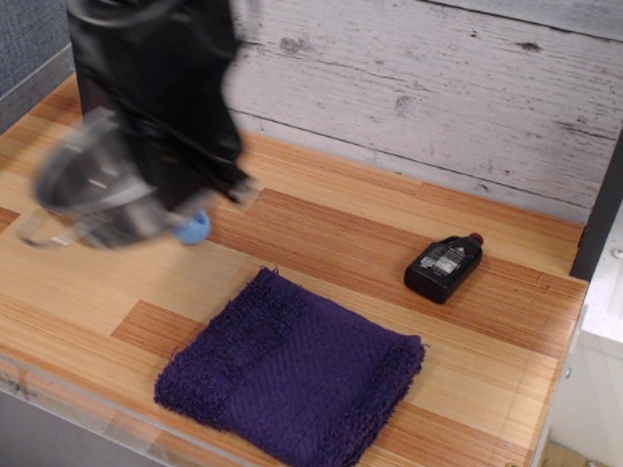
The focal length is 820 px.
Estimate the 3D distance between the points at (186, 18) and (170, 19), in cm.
0.7
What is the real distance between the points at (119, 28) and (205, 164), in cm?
6.3
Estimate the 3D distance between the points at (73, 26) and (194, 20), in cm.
6.9
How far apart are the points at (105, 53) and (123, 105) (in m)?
0.02
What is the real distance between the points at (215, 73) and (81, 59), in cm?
7.2
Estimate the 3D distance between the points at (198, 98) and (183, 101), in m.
0.006
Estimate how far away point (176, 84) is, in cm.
30.3
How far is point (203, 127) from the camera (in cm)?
29.5
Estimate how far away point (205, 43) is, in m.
0.30
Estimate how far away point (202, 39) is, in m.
0.30
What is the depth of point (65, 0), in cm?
27.1
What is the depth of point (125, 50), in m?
0.28
